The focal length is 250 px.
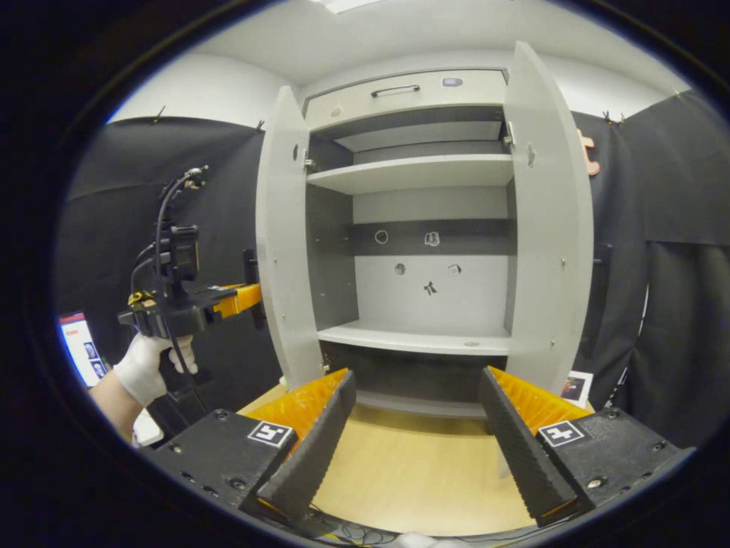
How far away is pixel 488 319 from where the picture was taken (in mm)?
693

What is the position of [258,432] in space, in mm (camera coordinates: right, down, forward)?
(-46, 67, 69)

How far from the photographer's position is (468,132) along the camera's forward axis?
0.528 m

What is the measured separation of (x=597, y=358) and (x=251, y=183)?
1.934 m

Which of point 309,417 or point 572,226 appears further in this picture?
point 572,226

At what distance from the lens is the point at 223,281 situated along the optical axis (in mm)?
1007

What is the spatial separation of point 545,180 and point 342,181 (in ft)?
1.554

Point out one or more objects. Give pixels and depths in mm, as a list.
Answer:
- wooden floor (412, 464): 461 mm
- shoe cabinet (420, 228): 741 mm

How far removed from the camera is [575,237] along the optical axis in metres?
0.148

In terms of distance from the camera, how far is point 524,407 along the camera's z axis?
0.267 feet

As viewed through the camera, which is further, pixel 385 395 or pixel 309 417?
pixel 385 395

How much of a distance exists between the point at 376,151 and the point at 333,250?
15.89 inches

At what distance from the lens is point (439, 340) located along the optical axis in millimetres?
572

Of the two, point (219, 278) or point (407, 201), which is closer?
point (407, 201)

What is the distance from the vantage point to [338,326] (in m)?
0.732

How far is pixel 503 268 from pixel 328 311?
541 millimetres

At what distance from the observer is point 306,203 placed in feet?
1.880

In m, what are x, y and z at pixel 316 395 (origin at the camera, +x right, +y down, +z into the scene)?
(-0.030, 0.075, 0.118)
